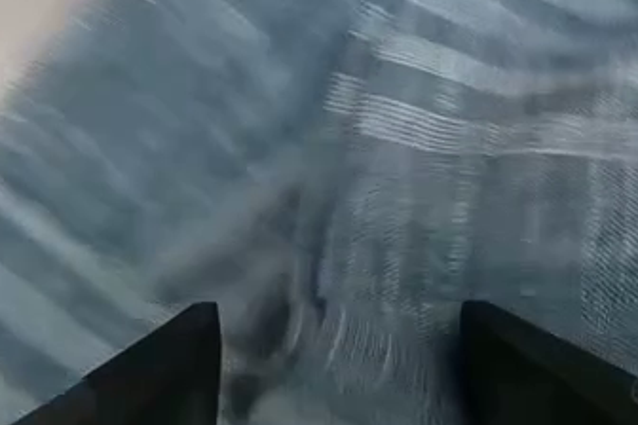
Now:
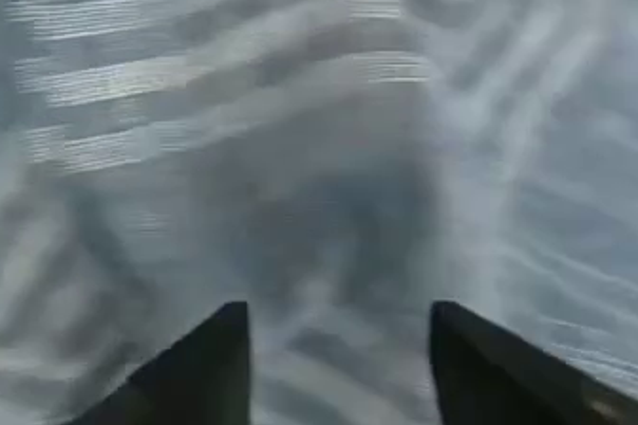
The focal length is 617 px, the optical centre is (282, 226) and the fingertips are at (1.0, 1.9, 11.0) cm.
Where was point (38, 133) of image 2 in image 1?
[342, 80]
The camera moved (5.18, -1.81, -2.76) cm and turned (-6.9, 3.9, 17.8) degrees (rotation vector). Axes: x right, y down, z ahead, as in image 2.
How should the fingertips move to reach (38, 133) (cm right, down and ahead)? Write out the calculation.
In image 1: (342, 80)
Lens distortion: small
With the camera's turn undone = (342, 80) rotated by (6.9, -3.9, -17.8) degrees = (241, -5)
Shift in x = 241 − 38 = 203 px
Pixels from centre = 241 − 282 = -41 px
Depth = (focal length × move right − pixels from centre × move ahead) ÷ shift = (617 × 5.18 − (-41) × (-2.76)) ÷ 203 = (3196.06 − 113.16) ÷ 203 = 3082.9 ÷ 203 = 15.2 cm
Right of the camera = (x − centre x) × depth ÷ focal length = (38 − 282) × 15.2 ÷ 617 = -6.0 cm
Down from the camera = (y − centre y) × depth ÷ focal length = (133 − 226) × 15.2 ÷ 617 = -2.3 cm
Offset = (right, down, depth) − fingertips = (-6.0, -2.3, 15.2) − (1.0, 1.9, 11.0) = (-7.0, -4.2, 4.2) cm
Between the fingers? no
